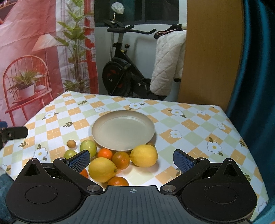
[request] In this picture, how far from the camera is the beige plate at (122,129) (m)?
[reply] approx. 0.419 meters
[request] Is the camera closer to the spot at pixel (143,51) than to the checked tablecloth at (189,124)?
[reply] nope
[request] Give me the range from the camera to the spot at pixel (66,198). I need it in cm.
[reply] approx. 4.4 centimeters
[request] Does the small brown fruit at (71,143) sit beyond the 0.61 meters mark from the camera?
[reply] nope
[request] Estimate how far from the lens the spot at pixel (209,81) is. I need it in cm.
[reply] approx. 57.4 centimeters
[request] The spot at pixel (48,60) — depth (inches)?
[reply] approx. 31.0 inches
